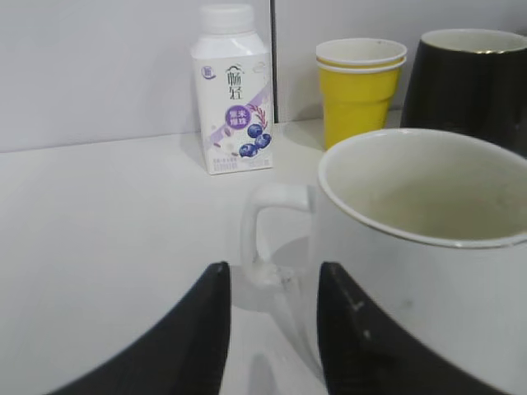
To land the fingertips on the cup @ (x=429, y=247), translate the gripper 4.4 cm right, 1.8 cm up and 0.2 cm forward.
